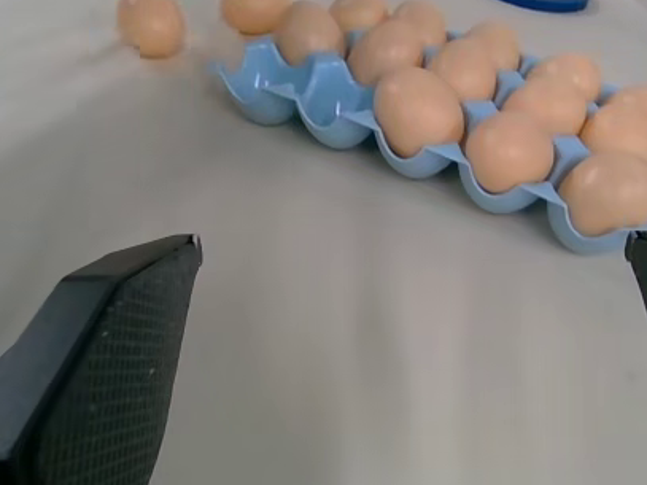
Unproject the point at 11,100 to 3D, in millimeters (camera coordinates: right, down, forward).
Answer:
(-168, -77, 351)

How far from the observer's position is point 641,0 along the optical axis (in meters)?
0.604

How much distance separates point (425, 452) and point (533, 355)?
0.064 meters

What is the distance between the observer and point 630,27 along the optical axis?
53.9 cm

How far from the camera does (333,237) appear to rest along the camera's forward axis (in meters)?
0.284

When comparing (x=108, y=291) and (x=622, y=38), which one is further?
(x=622, y=38)

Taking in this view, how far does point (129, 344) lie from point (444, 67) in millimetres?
291

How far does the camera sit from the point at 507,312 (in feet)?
0.843

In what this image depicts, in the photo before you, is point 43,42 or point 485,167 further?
point 43,42

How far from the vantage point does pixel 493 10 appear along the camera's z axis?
539 mm

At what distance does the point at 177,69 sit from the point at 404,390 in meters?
0.264

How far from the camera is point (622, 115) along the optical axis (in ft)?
1.014

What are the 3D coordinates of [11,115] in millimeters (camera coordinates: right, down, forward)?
(-162, -67, 340)

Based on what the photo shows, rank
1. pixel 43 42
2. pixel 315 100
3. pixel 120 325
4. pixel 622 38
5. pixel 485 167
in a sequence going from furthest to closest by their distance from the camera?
pixel 622 38 > pixel 43 42 > pixel 315 100 > pixel 485 167 > pixel 120 325

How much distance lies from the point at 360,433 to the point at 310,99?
0.187 m

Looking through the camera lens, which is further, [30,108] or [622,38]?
[622,38]

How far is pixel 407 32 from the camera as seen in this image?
353 millimetres

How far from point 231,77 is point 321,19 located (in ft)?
0.213

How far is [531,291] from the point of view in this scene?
26.8 centimetres

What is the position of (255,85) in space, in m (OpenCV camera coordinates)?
(-0.038, -0.089, 0.354)

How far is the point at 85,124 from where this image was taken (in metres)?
0.339

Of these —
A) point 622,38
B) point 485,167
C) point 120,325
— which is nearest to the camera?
point 120,325

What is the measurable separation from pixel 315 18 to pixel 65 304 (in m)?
0.321
